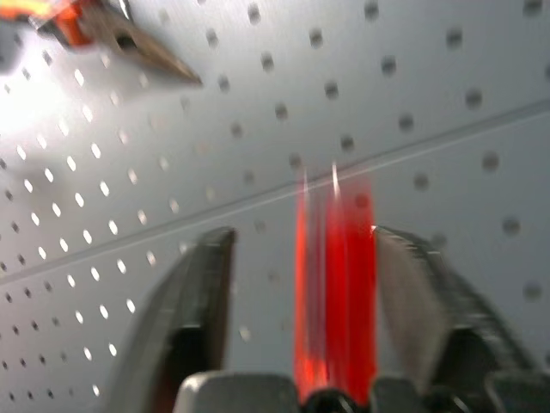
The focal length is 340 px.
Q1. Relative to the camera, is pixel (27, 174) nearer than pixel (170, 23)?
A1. No

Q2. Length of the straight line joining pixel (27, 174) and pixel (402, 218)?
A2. About 24.9cm

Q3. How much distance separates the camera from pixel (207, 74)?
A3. About 17.9cm

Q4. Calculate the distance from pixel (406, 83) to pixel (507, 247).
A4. About 7.9cm

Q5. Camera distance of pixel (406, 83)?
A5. About 14.4cm

